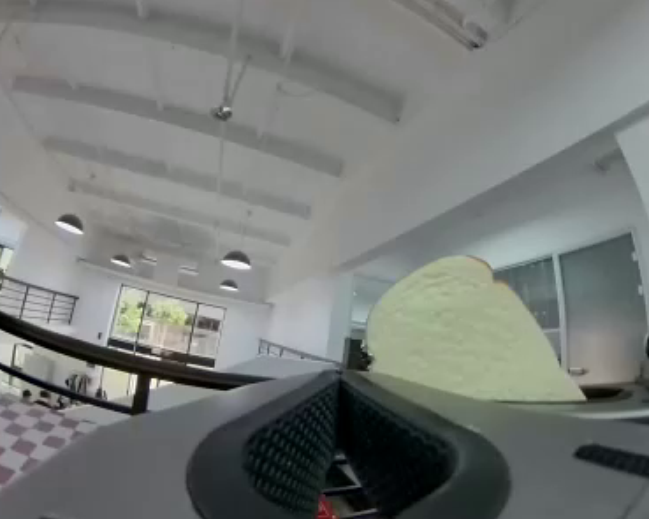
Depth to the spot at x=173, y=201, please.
About 5.17 meters.

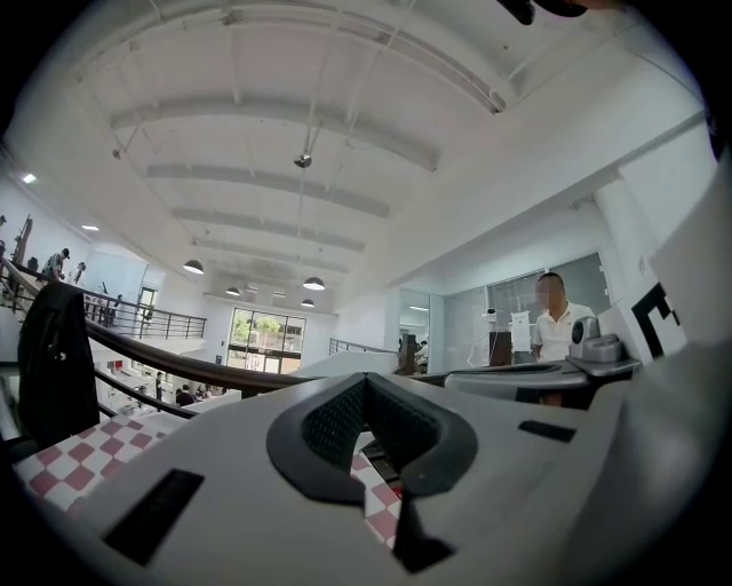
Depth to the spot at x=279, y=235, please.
About 4.06 meters.

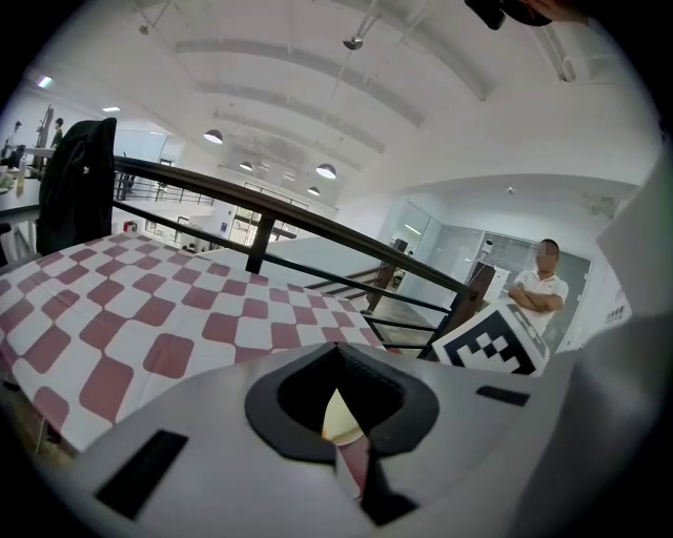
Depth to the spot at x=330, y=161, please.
About 4.84 meters.

